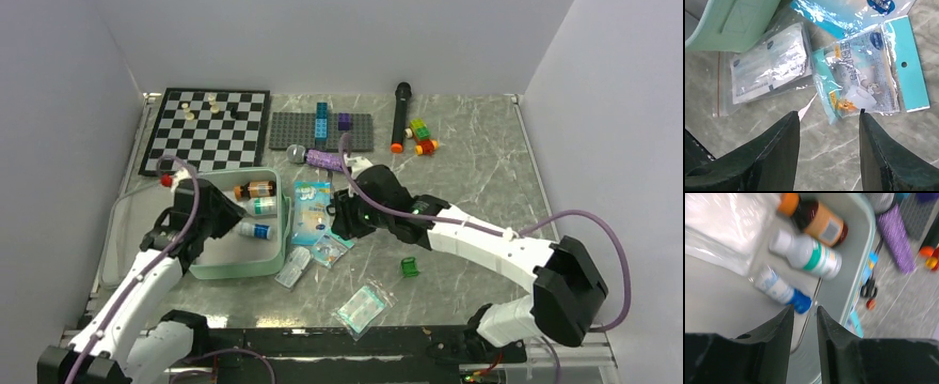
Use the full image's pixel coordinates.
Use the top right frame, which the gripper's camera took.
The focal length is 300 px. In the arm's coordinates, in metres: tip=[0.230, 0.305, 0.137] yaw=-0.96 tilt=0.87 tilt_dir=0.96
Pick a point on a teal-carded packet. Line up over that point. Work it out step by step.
Teal-carded packet: at (872, 74)
Going straight down, the gripper lands at: (882, 96)
Offset right in the picture ≈ -0.008 m
Offset up in the picture ≈ 0.019 m
Picture right, in the arm's axes = (cos(yaw), sin(yaw)) = (cos(-0.96), sin(-0.96)) = (0.574, -0.819)
Picture up, in the arm's axes = (-sin(yaw), cos(yaw)) = (0.819, 0.574)
Move = offset right * picture right + offset up * picture up = -0.008 * (0.574, -0.819) + 0.019 * (0.819, 0.574) = (0.011, 0.017) m
New position = tip + move = (0.230, 0.305) + (0.011, 0.017) = (0.241, 0.322) m
Distance to move = sqrt(0.011^2 + 0.017^2) = 0.02025 m
Lined up already (within 0.02 m)? 0.02025 >= 0.02, so no
